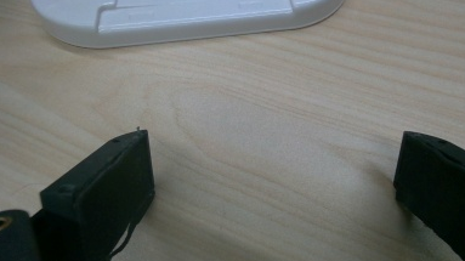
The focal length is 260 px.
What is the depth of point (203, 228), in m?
0.091
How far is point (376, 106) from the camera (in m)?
0.114
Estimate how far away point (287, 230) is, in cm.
9.1
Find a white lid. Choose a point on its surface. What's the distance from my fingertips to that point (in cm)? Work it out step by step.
Where the fingertips would meet: at (270, 139), depth ≈ 11.2 cm
White lid: at (101, 12), depth ≈ 12.7 cm
Ahead = object depth − fingertip depth = 12.7 − 11.2 = 1.5 cm
Right of the fingertips ≈ -8.0 cm
Down from the fingertips ≈ -6.0 cm
Total distance = √(ahead² + right² + down²) = √(1.5² + (-8.0)² + (-6.0)²) = 10.1 cm
